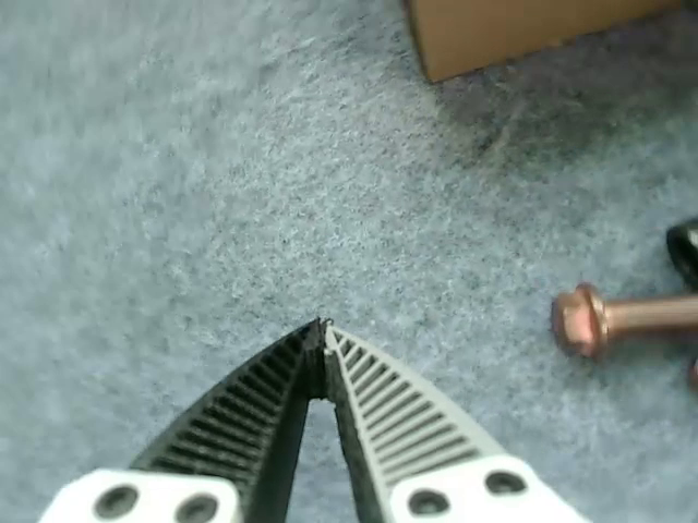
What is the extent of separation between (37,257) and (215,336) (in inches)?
3.58

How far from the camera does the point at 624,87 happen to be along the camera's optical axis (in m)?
0.143

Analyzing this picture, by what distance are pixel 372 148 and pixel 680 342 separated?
0.104 meters

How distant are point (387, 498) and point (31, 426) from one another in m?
0.171

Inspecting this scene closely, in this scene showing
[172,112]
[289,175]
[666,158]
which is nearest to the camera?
[666,158]

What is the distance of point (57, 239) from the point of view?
199mm

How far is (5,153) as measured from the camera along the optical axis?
21.8 cm

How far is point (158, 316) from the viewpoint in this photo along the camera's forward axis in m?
0.177

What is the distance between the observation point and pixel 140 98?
0.200m

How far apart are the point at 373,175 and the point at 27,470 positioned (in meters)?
0.168

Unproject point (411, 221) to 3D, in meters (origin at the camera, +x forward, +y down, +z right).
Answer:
(0.155, -0.013, 0.020)

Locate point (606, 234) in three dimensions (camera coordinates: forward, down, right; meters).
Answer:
(0.137, -0.008, 0.072)

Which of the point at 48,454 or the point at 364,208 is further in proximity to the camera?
the point at 48,454

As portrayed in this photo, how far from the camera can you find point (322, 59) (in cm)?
17.7

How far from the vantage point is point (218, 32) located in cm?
19.4

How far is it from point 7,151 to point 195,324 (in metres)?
0.129

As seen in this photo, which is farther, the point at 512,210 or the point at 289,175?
the point at 289,175

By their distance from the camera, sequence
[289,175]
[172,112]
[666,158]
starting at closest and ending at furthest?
[666,158]
[289,175]
[172,112]

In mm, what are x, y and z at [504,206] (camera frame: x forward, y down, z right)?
(147, -17, 46)

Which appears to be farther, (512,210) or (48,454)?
(48,454)

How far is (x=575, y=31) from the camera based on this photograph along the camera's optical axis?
14.2 centimetres

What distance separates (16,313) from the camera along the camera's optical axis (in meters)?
0.199
